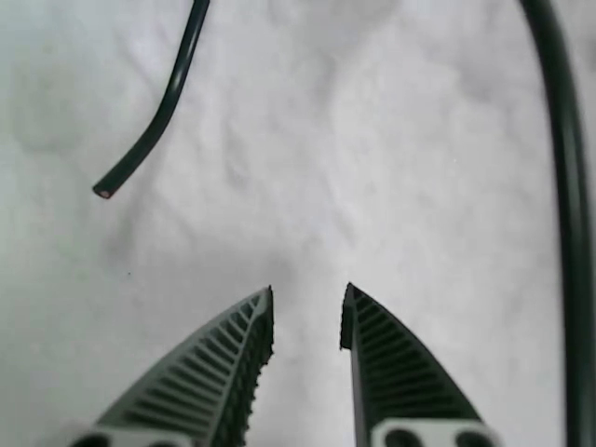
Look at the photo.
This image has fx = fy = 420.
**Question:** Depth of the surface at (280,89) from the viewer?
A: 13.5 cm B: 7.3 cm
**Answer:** A: 13.5 cm

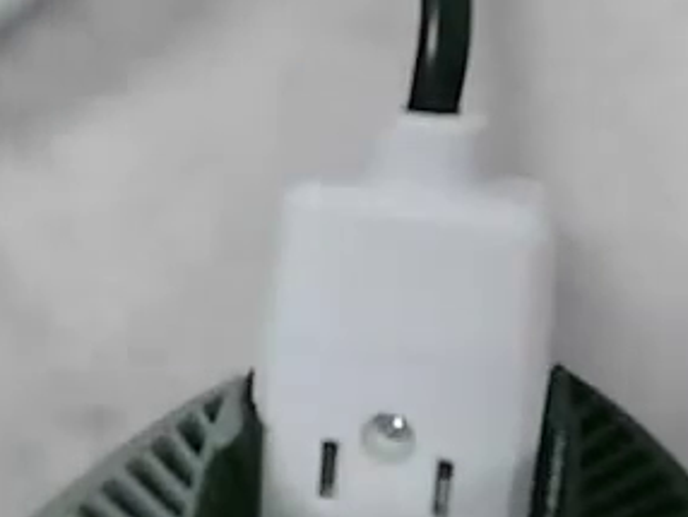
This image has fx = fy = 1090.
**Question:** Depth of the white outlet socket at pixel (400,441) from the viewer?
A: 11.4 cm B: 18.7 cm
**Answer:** A: 11.4 cm

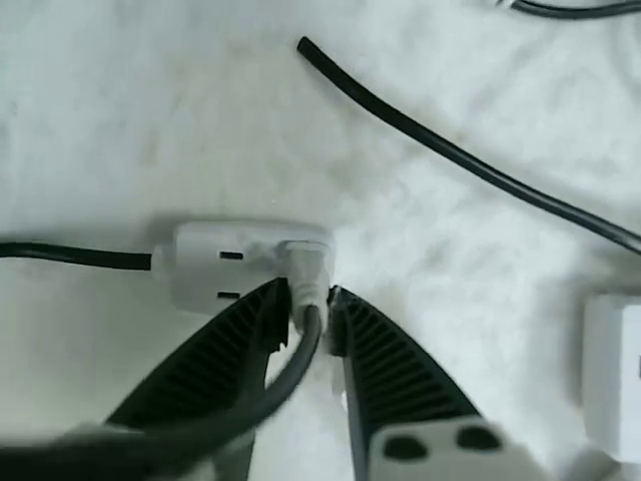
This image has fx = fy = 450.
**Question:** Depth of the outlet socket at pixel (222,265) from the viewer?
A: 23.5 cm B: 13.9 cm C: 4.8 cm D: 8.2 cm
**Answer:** B: 13.9 cm

